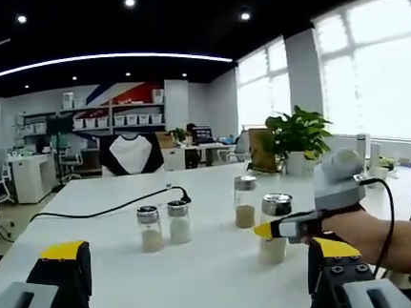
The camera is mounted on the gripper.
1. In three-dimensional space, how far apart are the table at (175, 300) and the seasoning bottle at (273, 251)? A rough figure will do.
Somewhere around 18 centimeters.
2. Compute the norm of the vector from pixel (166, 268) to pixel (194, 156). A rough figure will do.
approx 358 centimeters
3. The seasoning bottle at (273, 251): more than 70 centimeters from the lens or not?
no
